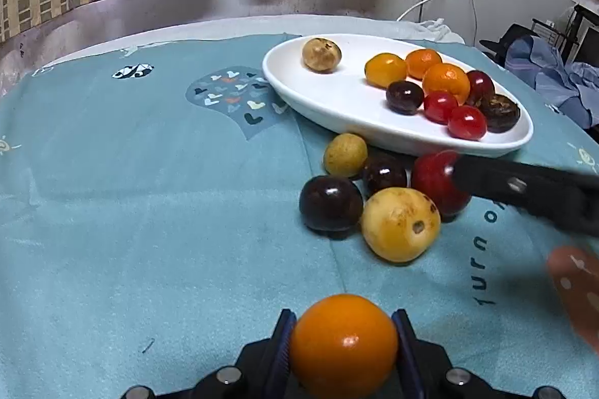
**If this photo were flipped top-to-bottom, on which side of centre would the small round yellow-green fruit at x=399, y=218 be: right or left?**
right

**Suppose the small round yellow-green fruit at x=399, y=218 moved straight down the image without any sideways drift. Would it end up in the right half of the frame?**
yes

